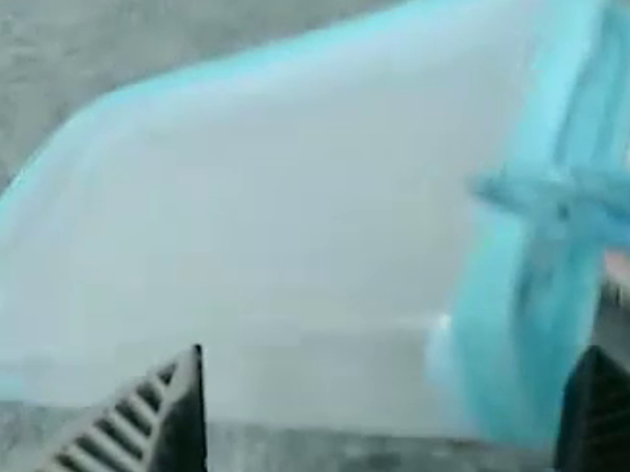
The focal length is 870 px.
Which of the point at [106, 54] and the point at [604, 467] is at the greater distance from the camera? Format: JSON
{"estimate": "point at [106, 54]"}
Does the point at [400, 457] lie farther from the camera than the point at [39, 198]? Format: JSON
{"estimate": false}
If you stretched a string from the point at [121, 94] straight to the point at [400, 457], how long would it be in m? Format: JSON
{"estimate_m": 0.169}
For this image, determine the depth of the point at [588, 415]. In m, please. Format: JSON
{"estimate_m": 0.109}
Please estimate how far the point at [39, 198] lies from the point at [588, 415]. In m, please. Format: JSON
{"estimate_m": 0.211}
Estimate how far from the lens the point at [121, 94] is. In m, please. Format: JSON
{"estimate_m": 0.318}
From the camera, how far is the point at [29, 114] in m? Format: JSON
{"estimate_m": 0.345}
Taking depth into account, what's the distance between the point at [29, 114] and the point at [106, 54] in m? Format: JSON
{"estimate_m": 0.040}
